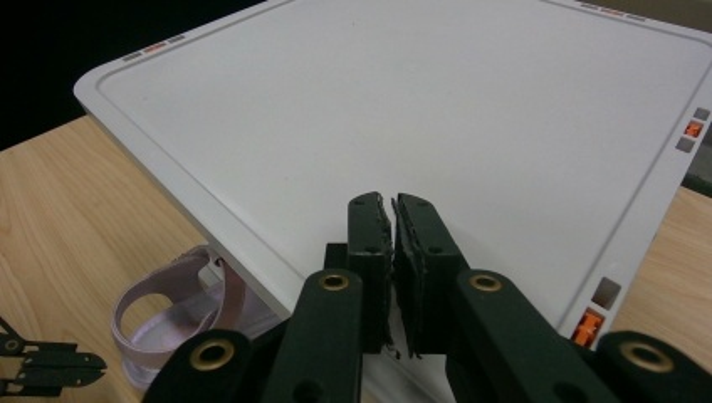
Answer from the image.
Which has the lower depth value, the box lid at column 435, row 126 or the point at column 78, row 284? The box lid at column 435, row 126, by the look of it.
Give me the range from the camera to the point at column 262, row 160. I'd estimate 14.0 centimeters.
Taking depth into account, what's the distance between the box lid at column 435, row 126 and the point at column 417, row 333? Roughly 9.8 centimeters in a straight line.
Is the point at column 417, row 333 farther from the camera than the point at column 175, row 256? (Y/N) N
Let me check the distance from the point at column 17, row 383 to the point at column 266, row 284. Best guess: 18.9 centimeters.
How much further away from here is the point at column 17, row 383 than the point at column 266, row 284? It's 8.8 centimeters farther away.
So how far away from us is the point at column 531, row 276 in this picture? Depth: 10.3 centimeters.
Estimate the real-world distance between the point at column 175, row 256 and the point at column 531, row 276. Approximately 29.5 centimeters.
